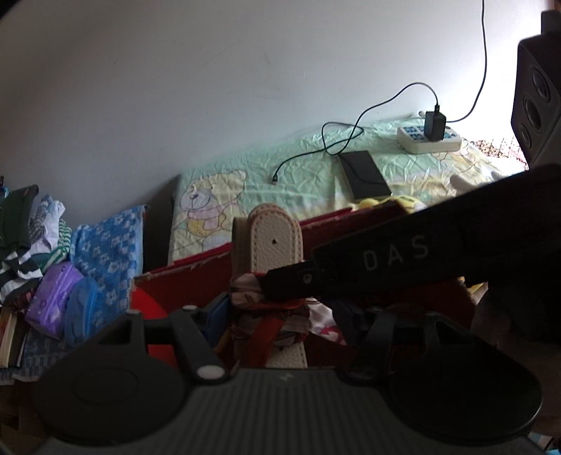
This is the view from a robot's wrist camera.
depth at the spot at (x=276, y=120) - 58.8 cm
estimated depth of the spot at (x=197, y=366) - 6.1 cm
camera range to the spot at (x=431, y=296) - 22.7 cm
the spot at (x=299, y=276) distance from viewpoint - 10.6 cm
